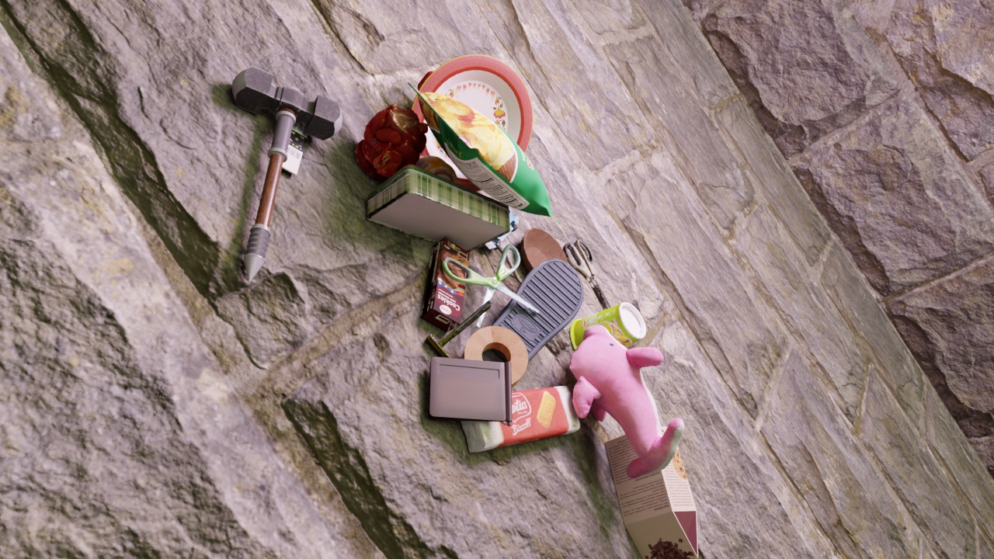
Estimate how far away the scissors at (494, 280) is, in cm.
109.0
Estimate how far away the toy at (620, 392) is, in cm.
113.5
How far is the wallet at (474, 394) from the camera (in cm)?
98.3
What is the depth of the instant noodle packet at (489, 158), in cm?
109.3
